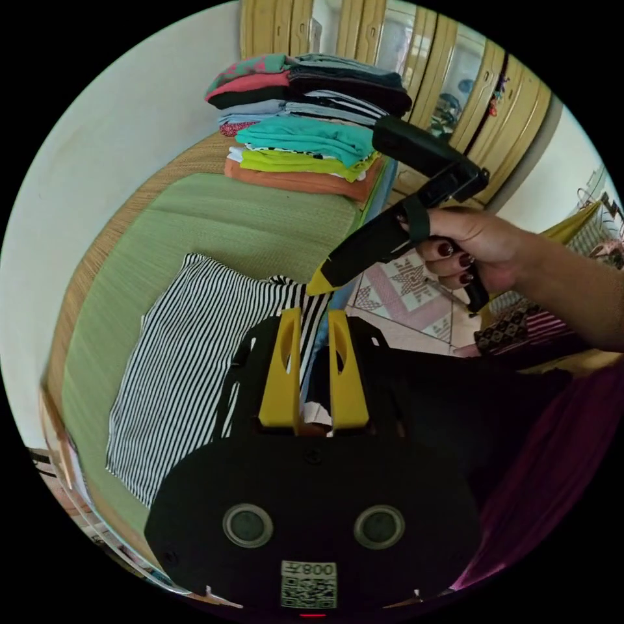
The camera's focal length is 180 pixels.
Operator: How far is pixel (360, 440) from where the picture was taken?
Robot: 5.1 cm.
Operator: Estimate the distance between the camera and pixel (214, 458).
Robot: 4.3 cm.
Operator: In this image, is pixel (276, 442) over 3 cm away from the camera? True or false?
Robot: True.
